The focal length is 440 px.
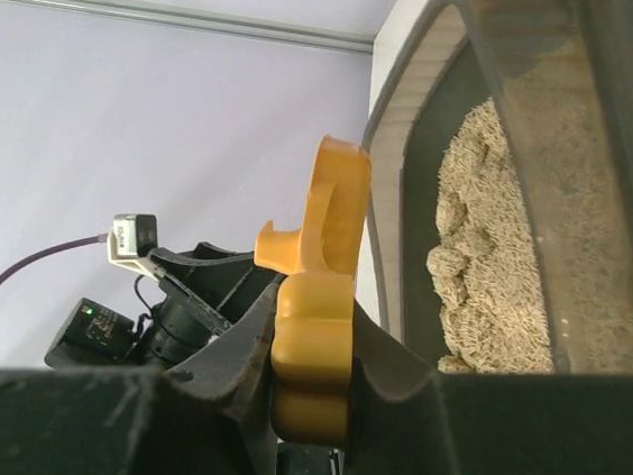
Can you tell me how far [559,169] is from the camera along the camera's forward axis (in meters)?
0.18

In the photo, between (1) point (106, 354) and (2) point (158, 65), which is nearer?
(1) point (106, 354)

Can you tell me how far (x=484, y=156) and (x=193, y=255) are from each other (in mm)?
299

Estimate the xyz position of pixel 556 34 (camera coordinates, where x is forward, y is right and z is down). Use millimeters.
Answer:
(205, 112, -95)

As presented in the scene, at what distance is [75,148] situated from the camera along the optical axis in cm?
83.9

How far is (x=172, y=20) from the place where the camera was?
2.864 feet

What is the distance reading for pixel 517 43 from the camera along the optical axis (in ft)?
0.67

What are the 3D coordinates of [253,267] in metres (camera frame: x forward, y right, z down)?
(0.374, -0.054, 0.026)

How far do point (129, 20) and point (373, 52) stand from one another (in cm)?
50.3

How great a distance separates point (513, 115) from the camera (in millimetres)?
197

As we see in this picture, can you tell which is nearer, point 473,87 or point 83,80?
point 473,87

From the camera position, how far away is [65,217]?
2.725 feet

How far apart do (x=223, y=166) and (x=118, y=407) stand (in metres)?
0.88

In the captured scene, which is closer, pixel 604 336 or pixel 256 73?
pixel 604 336

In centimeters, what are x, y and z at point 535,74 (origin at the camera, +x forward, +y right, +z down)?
(19.9, 10.0, -7.4)

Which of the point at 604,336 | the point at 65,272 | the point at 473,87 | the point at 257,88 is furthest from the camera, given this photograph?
the point at 257,88

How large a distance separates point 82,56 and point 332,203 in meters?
0.87

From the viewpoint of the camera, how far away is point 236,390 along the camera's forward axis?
67 millimetres

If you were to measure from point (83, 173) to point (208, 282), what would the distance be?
1.991 ft

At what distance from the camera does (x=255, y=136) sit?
35.40 inches

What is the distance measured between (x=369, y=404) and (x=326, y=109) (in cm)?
90.5

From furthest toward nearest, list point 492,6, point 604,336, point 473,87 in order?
point 473,87 → point 492,6 → point 604,336

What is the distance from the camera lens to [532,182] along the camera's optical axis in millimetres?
187
